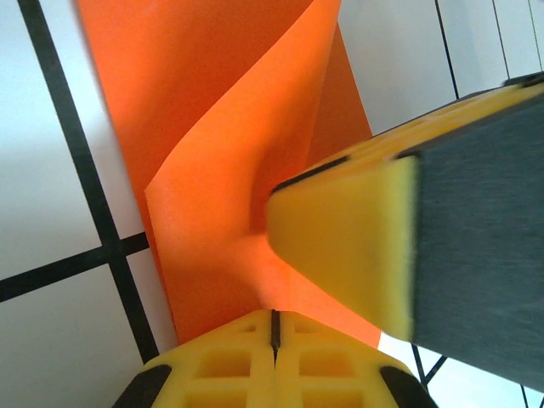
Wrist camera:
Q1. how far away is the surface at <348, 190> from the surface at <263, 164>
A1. 3.8 cm.

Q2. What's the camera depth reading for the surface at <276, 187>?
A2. 8.6 cm.

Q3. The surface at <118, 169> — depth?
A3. 7.8 cm.

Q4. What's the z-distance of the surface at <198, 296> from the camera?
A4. 8.5 cm.

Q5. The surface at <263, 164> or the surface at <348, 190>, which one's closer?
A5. The surface at <348, 190>.

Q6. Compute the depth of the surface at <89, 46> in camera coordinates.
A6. 7.6 cm.

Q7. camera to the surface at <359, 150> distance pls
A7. 8.3 cm.

